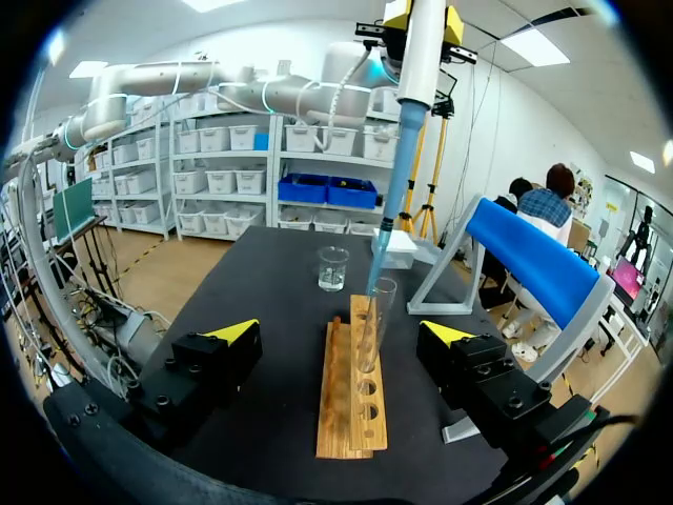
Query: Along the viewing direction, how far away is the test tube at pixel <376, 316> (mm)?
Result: 188 mm
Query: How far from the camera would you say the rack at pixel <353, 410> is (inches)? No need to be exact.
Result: 7 in
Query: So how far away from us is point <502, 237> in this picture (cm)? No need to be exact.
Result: 26 cm
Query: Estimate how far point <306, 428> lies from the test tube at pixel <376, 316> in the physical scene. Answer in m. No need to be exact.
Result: 0.19 m
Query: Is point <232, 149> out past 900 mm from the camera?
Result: Yes
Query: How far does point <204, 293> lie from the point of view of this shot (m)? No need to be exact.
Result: 0.42 m
